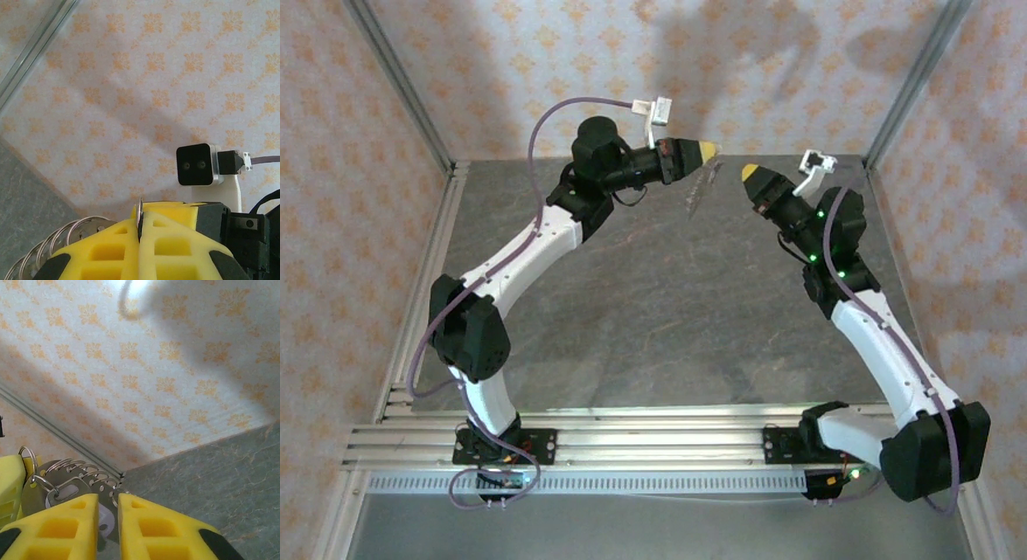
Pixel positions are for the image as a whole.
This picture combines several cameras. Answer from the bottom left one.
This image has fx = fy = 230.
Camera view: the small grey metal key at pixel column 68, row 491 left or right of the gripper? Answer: left
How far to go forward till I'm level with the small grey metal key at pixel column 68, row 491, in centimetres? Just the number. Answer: 3.1
